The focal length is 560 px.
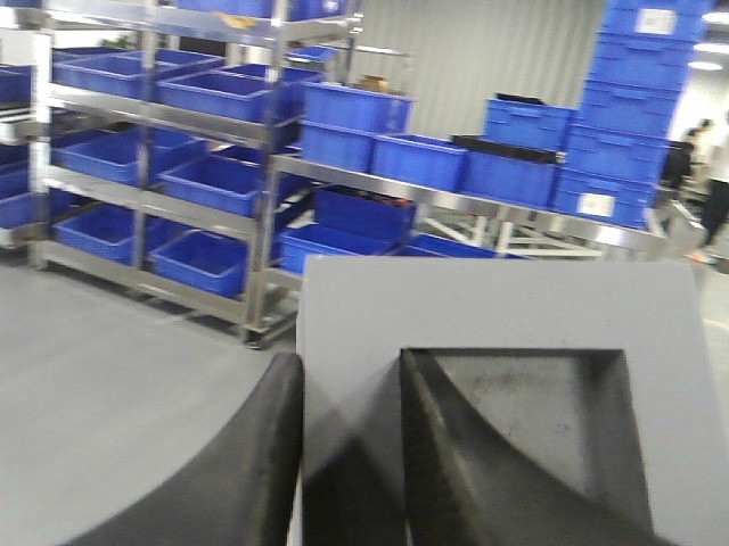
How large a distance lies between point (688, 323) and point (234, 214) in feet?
7.78

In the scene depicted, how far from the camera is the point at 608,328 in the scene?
153mm

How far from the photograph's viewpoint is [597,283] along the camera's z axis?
0.500 feet

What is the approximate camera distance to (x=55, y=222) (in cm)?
300.1

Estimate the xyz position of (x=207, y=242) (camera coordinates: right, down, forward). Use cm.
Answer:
(-74.9, -4.3, 287.1)

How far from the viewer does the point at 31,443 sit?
1.73 metres

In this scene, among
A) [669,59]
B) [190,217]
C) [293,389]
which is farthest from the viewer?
[190,217]

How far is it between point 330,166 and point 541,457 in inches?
87.54

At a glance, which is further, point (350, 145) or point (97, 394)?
point (350, 145)

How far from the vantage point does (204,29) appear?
7.606 feet

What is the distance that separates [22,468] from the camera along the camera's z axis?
1623 millimetres

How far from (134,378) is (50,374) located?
29.7 centimetres

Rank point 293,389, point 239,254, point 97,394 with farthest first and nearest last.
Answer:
point 239,254
point 97,394
point 293,389

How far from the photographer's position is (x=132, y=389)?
2.09 m

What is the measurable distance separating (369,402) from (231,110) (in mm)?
2356

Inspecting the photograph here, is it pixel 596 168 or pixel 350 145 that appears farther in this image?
pixel 350 145

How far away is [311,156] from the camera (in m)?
2.36

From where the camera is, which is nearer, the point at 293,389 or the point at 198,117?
the point at 293,389

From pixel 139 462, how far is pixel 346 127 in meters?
1.40

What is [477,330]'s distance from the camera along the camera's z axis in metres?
0.15

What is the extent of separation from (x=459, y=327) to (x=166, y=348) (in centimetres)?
244.7

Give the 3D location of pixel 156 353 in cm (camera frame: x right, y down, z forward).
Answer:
(-82.7, 42.6, 235.7)

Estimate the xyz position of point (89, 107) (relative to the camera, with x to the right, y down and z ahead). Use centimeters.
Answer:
(-124.0, -67.4, 264.1)
